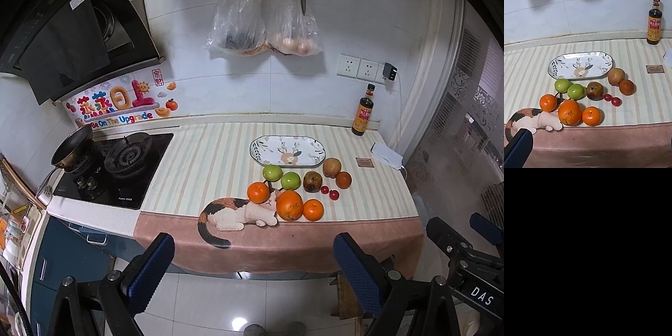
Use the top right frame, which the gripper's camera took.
**Could you tell me how long the oval patterned plate @ <580, 65> is in the real world? Reply in plain English.**
Probably 28.6 cm.

**distance camera the oval patterned plate @ <580, 65>
Reply in plain English.**
The oval patterned plate @ <580, 65> sits about 72.1 cm away.

